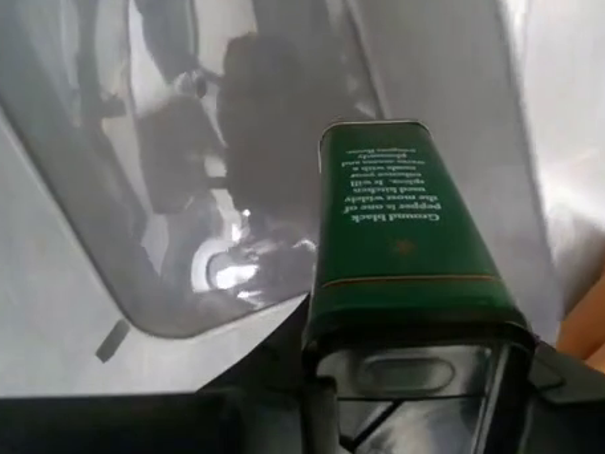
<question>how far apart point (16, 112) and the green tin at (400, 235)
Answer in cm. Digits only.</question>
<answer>14.0</answer>
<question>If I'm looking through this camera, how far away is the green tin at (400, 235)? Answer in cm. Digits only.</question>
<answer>7.9</answer>
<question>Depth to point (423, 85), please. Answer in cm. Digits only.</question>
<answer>15.9</answer>
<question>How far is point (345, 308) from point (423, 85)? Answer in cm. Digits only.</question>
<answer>12.1</answer>
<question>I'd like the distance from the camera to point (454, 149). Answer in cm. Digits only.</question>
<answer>16.7</answer>
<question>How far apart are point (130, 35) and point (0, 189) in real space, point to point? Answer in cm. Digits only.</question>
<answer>7.0</answer>
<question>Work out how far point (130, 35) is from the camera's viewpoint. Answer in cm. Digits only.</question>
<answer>14.9</answer>
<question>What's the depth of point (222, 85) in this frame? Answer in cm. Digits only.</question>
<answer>15.5</answer>
